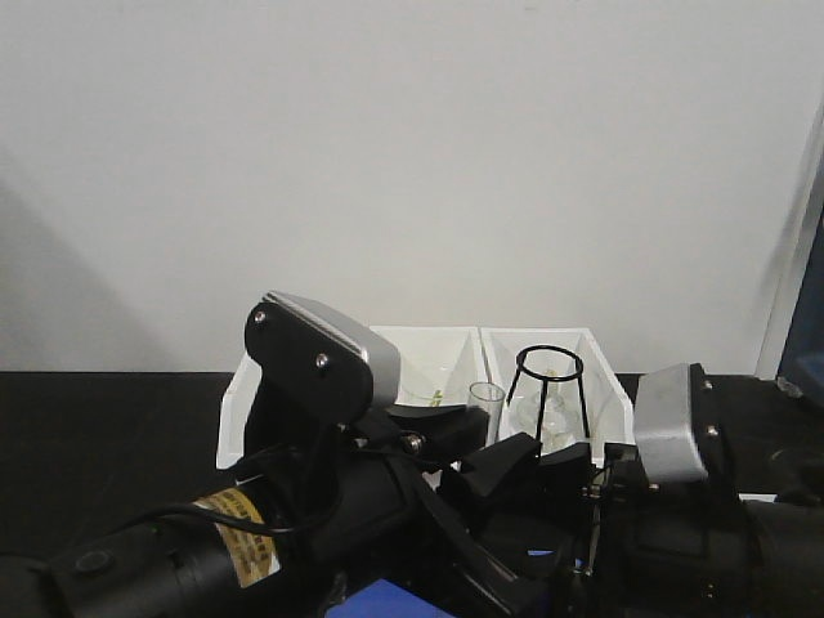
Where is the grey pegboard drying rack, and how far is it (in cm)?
(798, 366), 92.4 cm
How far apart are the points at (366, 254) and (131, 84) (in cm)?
38.0
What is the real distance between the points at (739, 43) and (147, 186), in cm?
80.5
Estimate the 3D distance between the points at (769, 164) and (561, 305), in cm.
33.5
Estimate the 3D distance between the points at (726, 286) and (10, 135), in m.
1.027
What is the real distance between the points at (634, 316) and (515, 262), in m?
0.209
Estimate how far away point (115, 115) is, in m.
0.843
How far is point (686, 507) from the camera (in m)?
0.285
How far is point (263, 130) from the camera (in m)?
0.849
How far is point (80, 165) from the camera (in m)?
0.871
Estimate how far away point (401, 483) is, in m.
0.253
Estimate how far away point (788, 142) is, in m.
0.848
